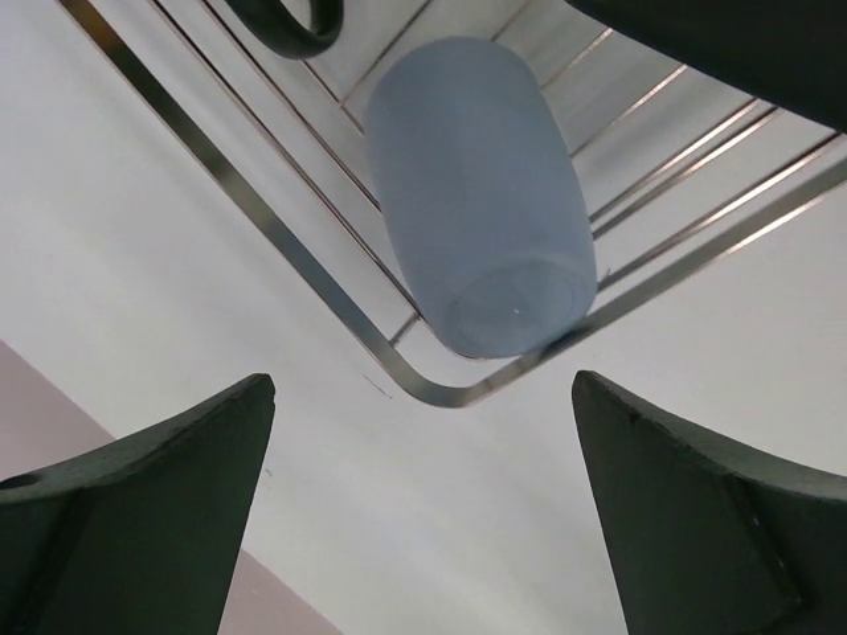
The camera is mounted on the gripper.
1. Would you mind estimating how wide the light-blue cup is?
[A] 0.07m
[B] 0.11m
[A]
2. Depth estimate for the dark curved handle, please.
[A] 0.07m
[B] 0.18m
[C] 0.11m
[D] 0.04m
[B]
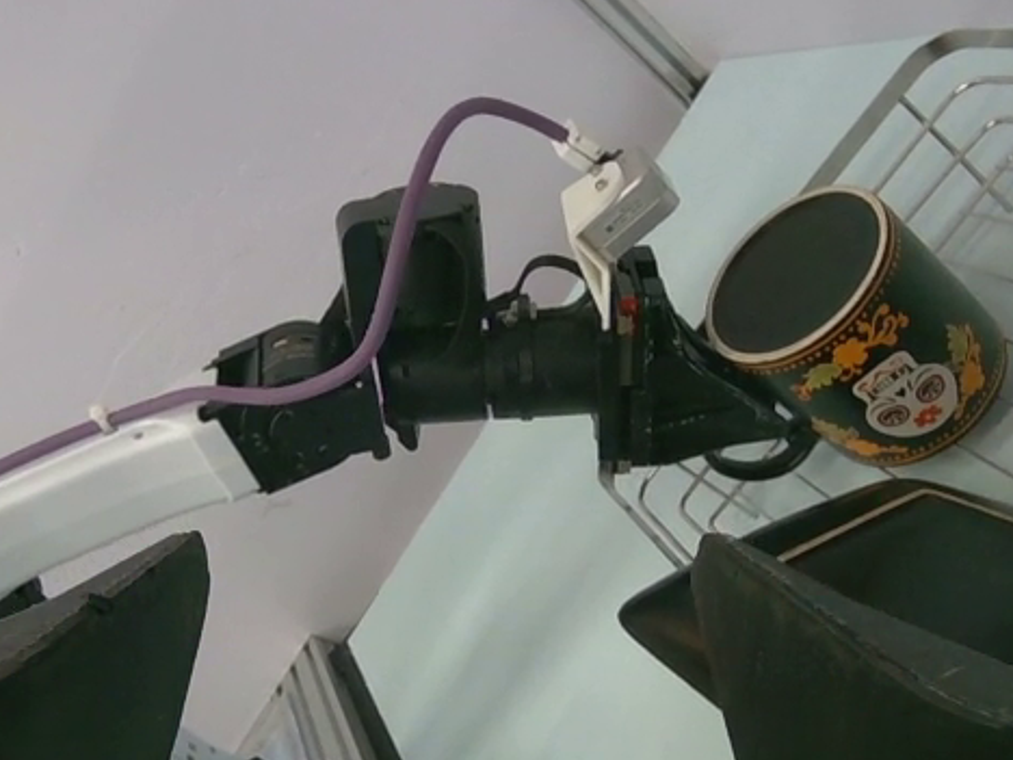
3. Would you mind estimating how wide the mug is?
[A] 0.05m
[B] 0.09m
[B]
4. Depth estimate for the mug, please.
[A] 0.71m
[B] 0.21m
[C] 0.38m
[C]
